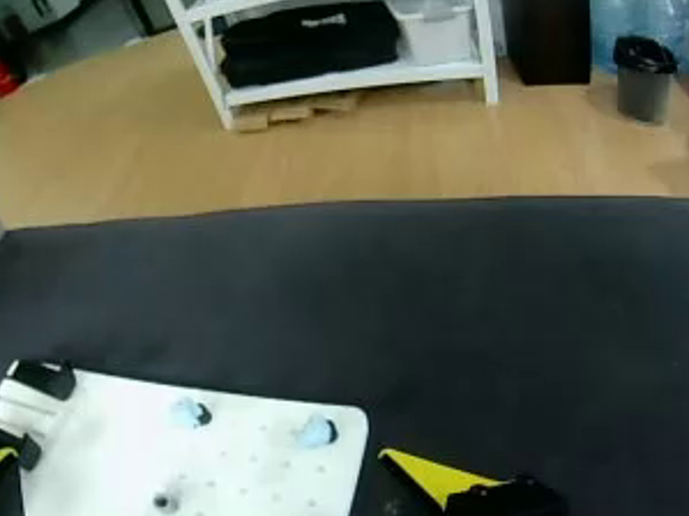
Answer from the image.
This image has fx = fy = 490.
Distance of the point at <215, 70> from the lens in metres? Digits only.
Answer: 1.94
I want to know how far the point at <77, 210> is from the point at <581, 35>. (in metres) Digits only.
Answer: 2.27
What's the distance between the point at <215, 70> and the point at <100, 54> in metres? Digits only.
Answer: 2.42
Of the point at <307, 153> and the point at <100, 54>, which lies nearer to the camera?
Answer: point at <307, 153>
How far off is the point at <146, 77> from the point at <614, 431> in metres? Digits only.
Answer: 3.23
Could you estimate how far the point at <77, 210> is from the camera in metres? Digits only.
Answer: 1.91
